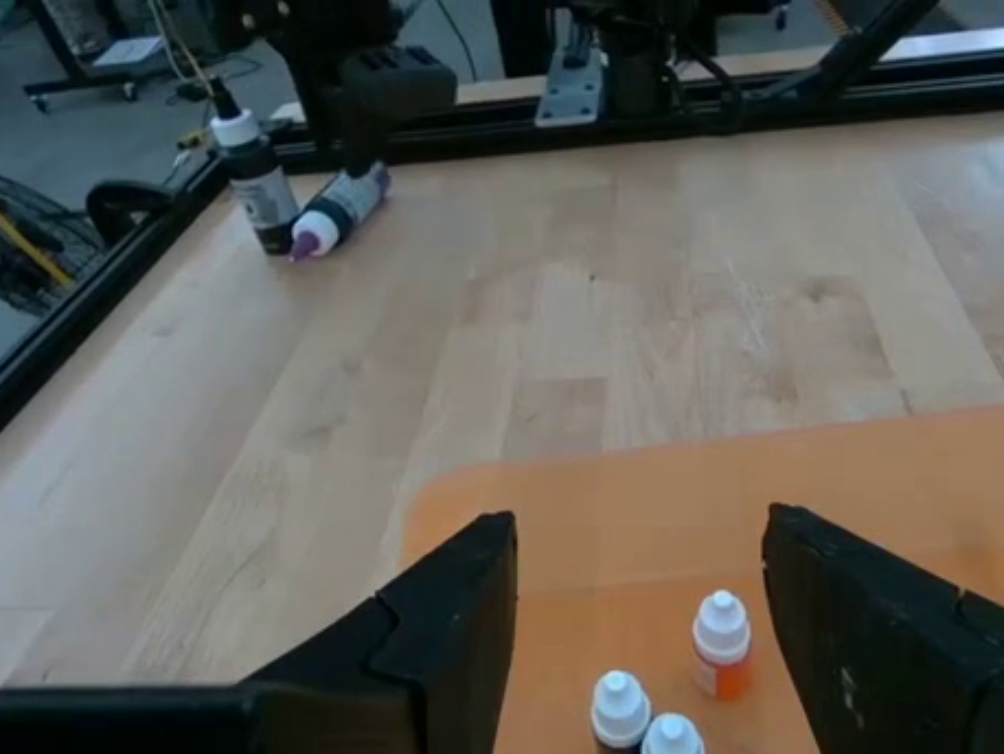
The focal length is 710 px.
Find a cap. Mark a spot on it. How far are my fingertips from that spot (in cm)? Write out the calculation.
Where the fingertips would meet: pixel (635, 526), depth ≈ 11.0 cm
Cap: pixel (674, 746), depth ≈ 19.3 cm
Ahead = object depth − fingertip depth = 19.3 − 11.0 = 8.3 cm
Right of the fingertips ≈ 1.9 cm
Down from the fingertips ≈ 7.5 cm
Total distance = √(ahead² + right² + down²) = √(8.3² + 1.9² + 7.5²) = 11.3 cm
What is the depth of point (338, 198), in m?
0.507
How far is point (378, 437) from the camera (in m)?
0.359
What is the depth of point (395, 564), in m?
0.300
